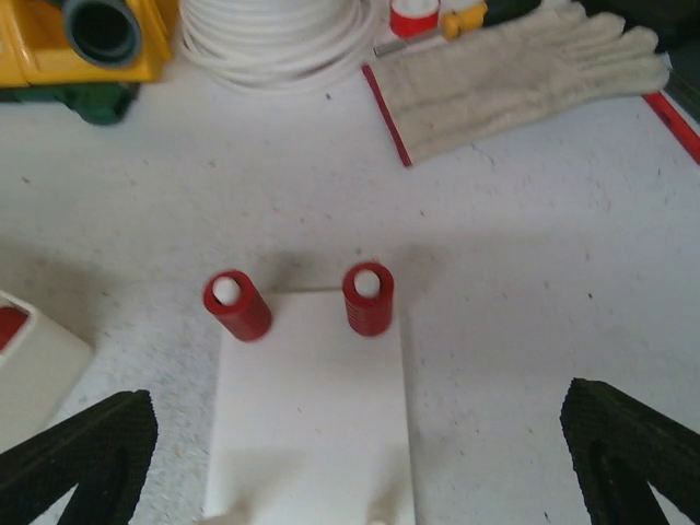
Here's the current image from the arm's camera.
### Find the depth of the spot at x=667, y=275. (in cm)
around 30.3 centimeters

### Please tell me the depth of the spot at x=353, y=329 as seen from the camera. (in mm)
around 278 millimeters

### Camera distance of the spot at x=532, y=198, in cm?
around 33.9 centimeters

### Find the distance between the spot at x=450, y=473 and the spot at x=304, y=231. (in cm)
around 19.7 centimeters

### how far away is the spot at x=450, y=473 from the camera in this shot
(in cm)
around 25.3 centimeters

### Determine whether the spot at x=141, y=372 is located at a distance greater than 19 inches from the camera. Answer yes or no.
no

